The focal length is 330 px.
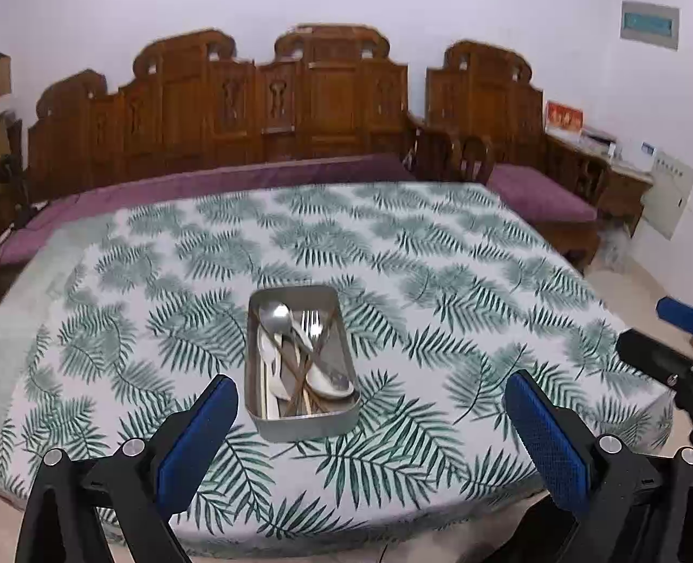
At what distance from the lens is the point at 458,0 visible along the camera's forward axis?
3.749ft

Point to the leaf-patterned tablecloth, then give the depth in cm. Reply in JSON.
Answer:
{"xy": [427, 265], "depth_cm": 60.5}

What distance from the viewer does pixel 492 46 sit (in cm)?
127.6

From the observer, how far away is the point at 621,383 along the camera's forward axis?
368 millimetres

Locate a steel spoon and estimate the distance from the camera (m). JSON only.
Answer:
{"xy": [278, 315], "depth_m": 0.432}

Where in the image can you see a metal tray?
(343, 347)

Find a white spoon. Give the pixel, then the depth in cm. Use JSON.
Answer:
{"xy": [326, 384], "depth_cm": 37.6}

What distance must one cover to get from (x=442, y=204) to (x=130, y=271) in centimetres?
75.7

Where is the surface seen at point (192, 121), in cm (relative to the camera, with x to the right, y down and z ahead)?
(-71.7, -72.4, 128.5)

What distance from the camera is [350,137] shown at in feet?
4.678

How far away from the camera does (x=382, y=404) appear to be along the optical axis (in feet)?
1.234

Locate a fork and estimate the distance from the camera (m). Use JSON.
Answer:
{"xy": [310, 317], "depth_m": 0.473}

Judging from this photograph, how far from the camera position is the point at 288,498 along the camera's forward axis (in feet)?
0.924

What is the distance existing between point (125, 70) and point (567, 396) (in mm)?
1977

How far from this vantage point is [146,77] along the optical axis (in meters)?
1.143

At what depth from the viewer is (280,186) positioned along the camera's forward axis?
3.890ft

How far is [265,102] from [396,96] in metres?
0.604

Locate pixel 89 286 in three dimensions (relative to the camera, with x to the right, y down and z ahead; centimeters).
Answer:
(-53.3, 1.0, 53.6)

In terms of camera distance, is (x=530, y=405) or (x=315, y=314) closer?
(x=530, y=405)

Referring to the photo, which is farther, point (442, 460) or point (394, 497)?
point (442, 460)

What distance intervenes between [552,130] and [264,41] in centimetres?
159.7

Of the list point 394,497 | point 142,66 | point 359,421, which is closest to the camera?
point 394,497
